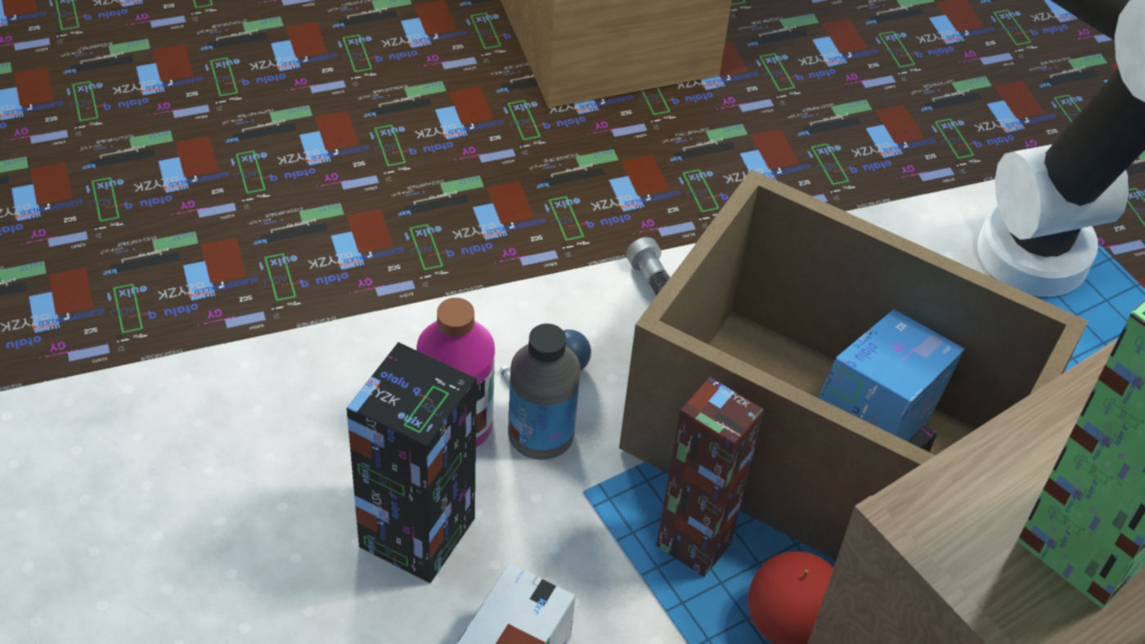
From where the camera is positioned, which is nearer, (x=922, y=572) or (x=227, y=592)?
(x=922, y=572)

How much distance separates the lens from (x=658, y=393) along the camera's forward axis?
1336mm

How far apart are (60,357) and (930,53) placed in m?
1.436

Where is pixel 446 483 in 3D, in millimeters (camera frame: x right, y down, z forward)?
(-95, 122, 1261)

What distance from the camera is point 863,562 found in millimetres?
1009

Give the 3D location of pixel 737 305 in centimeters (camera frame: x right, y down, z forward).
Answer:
(15.0, -1.5, 151.1)

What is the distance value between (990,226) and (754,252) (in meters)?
0.260

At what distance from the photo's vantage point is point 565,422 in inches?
54.46

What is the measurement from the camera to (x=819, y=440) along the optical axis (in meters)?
1.267

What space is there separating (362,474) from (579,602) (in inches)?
8.25

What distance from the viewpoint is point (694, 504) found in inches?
50.59

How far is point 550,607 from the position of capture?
124.8 centimetres

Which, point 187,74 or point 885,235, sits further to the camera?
point 187,74

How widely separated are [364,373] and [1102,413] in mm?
752

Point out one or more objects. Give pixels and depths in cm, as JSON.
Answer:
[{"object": "bolt", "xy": [648, 261], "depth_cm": 152.7}]

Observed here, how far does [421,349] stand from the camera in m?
1.342

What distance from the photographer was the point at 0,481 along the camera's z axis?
1371mm
